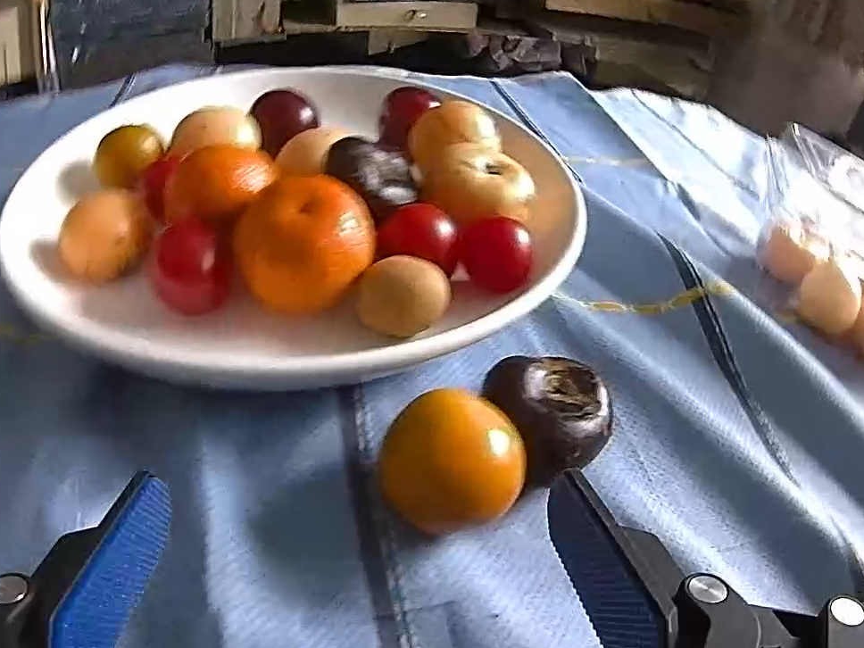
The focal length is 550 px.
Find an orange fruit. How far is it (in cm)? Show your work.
Location: (305, 239)
Edge pixels: (253, 294), (352, 191)
Size in pixels = sqrt((352 - 253)^2 + (294 - 191)^2) = 143 px
True size ≈ 4.7 cm
Distance = focal length * true size / size in pixels = 550 * 4.7 / 143 = 18.1 cm
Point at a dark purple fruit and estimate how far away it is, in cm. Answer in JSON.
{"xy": [553, 400], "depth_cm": 15.6}
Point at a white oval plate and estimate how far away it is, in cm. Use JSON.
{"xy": [177, 355], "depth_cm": 13.9}
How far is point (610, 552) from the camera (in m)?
0.08
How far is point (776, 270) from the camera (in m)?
0.24
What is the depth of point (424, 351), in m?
0.15
